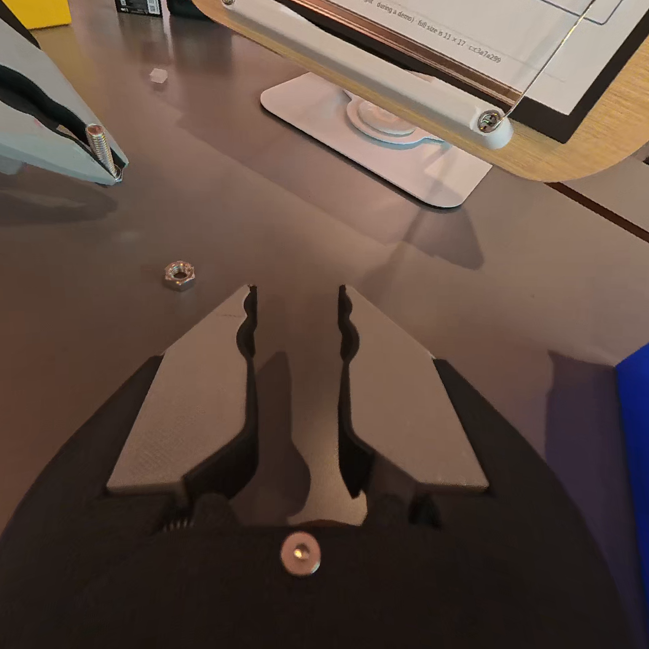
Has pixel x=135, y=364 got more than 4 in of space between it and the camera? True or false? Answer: true
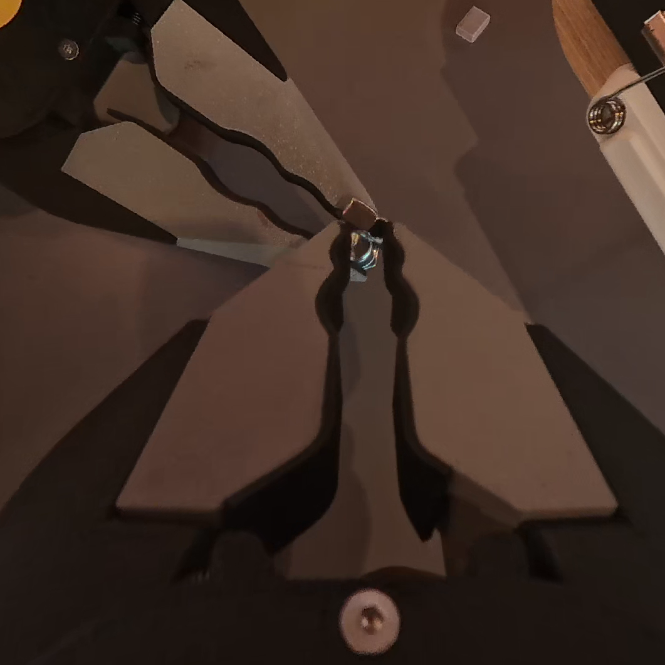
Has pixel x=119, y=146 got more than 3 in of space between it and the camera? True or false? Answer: true
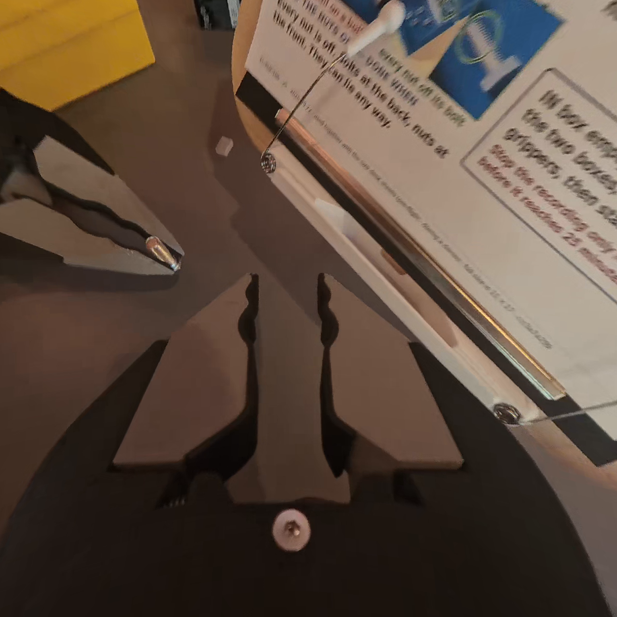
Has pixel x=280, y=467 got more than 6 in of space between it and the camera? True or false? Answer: true
